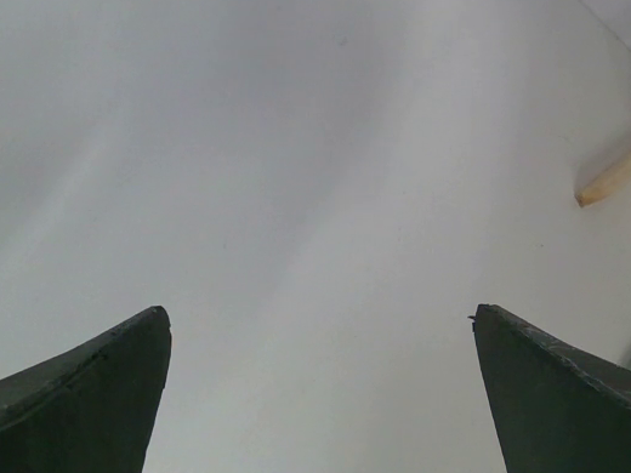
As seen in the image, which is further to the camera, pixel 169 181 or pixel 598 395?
pixel 169 181

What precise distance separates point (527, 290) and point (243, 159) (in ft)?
0.73

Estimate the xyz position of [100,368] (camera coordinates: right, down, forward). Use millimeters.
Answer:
(-43, 26, 104)

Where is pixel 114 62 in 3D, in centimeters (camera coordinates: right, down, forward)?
(-10.5, -9.1, 27.8)

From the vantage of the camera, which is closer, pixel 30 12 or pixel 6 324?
pixel 6 324

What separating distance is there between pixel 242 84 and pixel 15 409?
0.849 feet

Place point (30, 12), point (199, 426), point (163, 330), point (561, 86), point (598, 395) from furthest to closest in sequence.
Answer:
point (561, 86)
point (30, 12)
point (199, 426)
point (163, 330)
point (598, 395)

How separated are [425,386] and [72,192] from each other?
0.719 ft

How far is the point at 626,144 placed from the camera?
1.600 feet

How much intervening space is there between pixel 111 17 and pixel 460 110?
24.4cm

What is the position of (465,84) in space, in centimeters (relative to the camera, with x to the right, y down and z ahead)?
(11.6, -11.7, 40.3)

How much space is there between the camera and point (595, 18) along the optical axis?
0.53 m

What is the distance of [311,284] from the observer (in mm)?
292

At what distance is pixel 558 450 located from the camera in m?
0.09

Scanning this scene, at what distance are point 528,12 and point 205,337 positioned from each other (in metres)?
0.41

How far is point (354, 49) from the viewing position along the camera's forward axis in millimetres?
360

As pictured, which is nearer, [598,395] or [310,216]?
[598,395]

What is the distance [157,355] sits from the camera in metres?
0.14

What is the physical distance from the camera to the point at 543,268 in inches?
15.10

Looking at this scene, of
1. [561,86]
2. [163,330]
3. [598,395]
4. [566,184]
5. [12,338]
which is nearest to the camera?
[598,395]

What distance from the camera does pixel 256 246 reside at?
0.28m

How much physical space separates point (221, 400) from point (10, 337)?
3.78 inches

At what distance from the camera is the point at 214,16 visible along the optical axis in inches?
12.42
